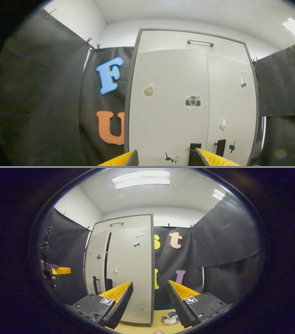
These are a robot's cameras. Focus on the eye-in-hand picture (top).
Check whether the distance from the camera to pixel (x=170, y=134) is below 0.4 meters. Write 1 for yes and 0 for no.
1
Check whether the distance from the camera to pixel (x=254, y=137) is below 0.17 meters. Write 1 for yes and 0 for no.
0
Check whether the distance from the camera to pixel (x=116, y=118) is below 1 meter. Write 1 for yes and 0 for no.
1
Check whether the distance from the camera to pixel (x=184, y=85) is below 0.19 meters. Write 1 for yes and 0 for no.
0
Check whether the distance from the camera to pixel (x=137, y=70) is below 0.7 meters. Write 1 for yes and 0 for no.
1
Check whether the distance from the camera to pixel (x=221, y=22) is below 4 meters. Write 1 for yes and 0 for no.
1
